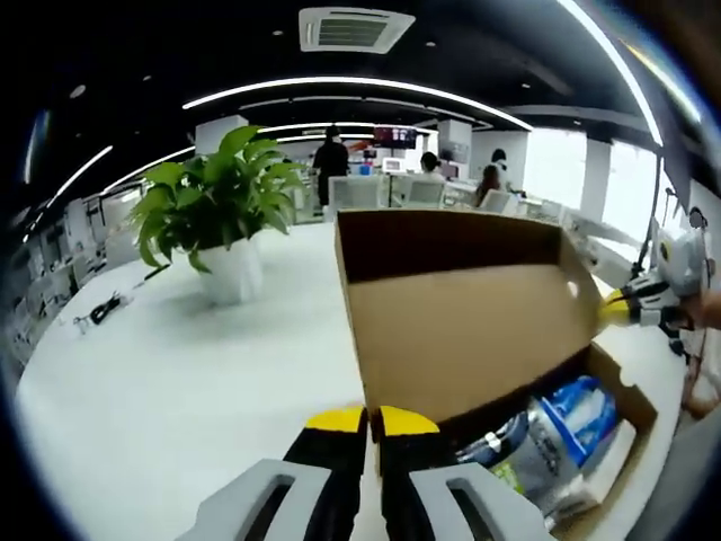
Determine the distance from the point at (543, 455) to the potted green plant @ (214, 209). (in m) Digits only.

0.530

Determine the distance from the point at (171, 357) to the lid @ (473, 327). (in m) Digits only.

0.437

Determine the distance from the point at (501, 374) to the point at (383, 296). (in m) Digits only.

0.122

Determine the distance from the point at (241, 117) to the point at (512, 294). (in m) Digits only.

5.999

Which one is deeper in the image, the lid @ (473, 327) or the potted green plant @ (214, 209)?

potted green plant

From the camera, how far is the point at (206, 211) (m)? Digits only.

0.301

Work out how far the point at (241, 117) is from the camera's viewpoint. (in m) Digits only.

3.565

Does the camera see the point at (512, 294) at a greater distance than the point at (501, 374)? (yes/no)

yes

